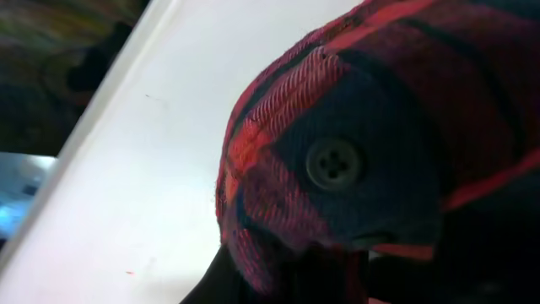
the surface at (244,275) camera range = 64 millimeters.
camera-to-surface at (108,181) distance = 441 millimeters.
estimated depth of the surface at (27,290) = 527 millimeters.
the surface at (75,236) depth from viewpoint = 483 millimeters.
